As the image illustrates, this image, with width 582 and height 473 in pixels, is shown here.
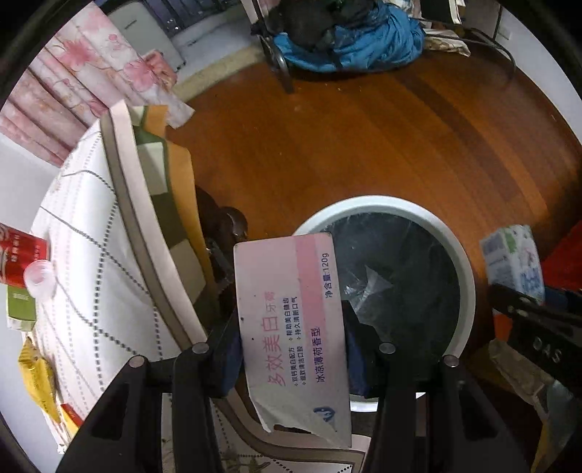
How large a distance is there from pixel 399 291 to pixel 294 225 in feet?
0.96

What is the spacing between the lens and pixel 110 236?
0.449 ft

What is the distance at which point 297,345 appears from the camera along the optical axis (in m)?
0.09

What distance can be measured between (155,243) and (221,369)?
0.16 meters

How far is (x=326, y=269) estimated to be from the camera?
0.10 m

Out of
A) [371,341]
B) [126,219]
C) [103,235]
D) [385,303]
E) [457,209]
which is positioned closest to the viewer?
[371,341]

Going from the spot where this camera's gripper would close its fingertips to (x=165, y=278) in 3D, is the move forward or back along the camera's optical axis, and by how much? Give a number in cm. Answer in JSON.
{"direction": "forward", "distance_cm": 5.2}

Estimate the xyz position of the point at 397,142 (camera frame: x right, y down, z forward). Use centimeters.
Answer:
(29.8, -29.9, 53.4)

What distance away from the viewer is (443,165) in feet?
1.60

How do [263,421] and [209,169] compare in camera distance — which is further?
[209,169]

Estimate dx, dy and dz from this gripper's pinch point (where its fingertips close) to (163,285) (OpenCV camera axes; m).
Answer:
(-0.116, -0.001, 0.047)

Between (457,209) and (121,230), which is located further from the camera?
(457,209)

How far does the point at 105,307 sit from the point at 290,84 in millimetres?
801

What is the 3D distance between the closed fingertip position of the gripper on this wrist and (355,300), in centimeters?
32.2

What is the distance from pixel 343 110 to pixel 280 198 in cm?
35.8

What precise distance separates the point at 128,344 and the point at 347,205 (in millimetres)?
249

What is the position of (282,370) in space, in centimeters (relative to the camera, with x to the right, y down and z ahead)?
(-0.4, 5.4, 8.8)

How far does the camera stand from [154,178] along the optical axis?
0.816 ft

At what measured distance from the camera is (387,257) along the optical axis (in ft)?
1.17

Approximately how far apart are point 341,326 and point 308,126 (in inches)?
25.66

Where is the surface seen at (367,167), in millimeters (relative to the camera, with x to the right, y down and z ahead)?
(199, -209, 536)

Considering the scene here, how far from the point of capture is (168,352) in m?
0.14

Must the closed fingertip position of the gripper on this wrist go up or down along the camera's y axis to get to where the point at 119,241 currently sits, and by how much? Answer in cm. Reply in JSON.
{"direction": "up", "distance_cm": 4.0}

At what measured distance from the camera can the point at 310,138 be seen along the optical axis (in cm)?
59.4

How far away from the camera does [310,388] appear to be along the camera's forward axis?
3.36 inches

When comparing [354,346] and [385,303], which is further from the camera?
[385,303]

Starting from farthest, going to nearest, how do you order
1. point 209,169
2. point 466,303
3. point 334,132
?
1. point 209,169
2. point 334,132
3. point 466,303
